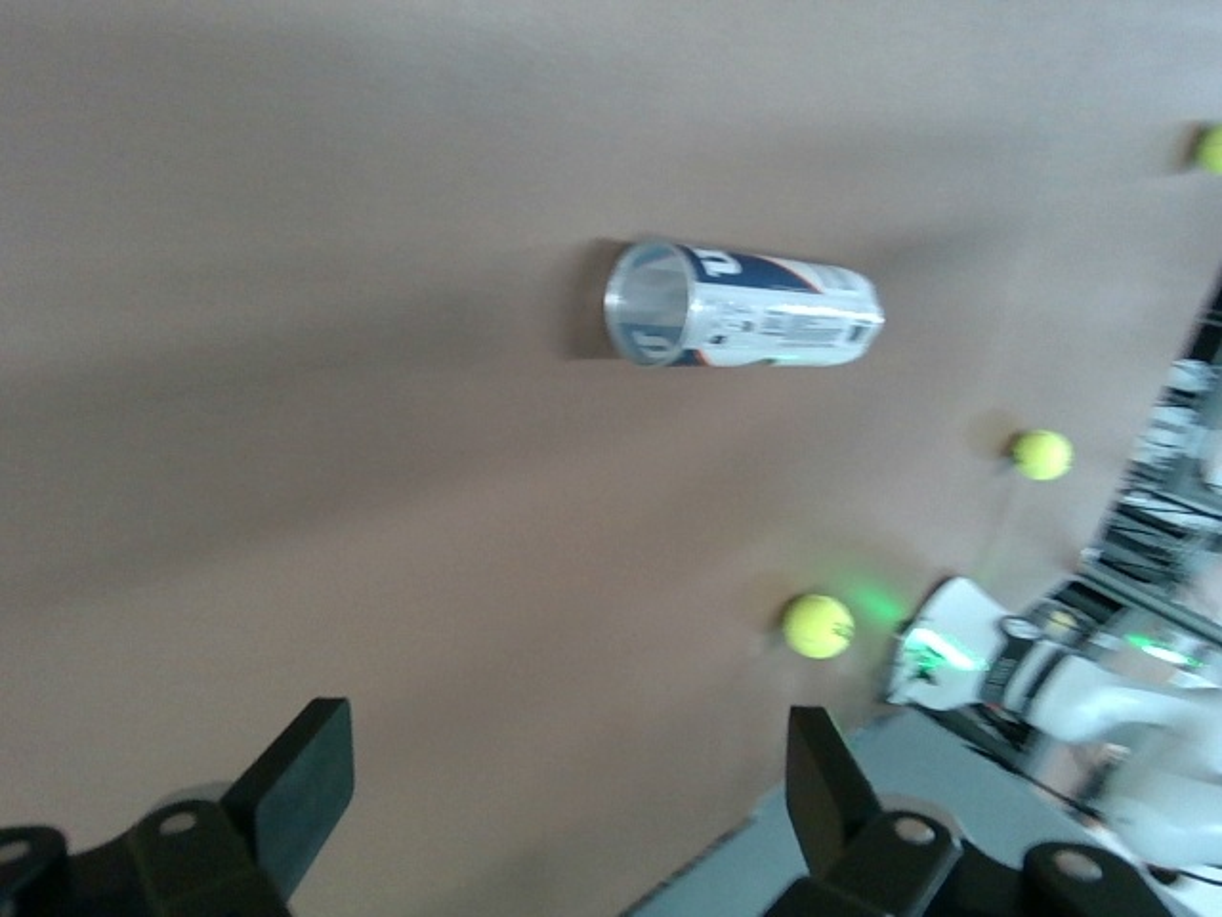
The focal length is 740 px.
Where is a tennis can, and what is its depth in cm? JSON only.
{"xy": [739, 306], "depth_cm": 45.1}
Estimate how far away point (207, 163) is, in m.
0.306
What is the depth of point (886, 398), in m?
0.749
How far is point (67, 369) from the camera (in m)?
0.306
